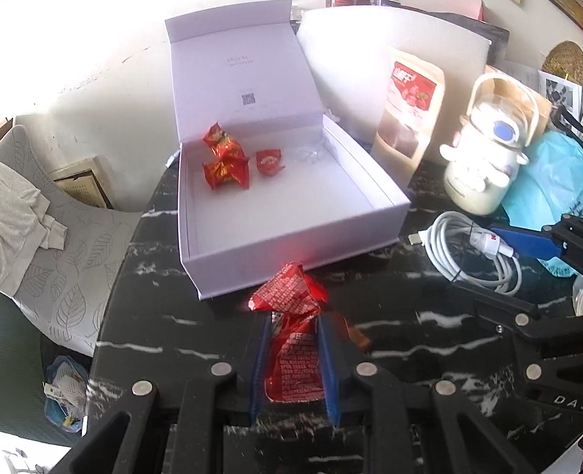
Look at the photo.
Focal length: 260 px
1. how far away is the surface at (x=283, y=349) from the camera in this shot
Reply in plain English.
The surface at (x=283, y=349) sits about 10.8 centimeters away.
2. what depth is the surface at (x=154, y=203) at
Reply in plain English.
I'd say 34.1 centimeters.
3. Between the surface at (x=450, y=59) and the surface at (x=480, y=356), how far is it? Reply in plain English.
I'd say 39.4 centimeters.
